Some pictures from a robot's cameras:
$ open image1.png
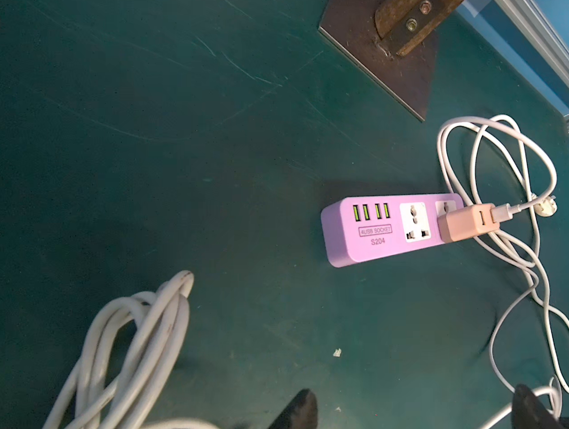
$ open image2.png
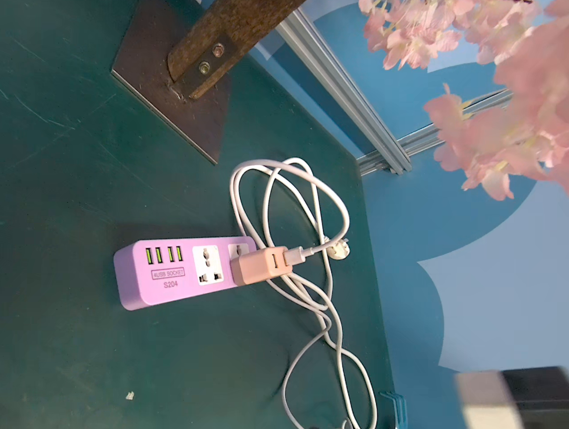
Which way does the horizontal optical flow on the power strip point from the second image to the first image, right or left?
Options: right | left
right

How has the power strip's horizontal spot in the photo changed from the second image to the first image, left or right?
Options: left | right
right

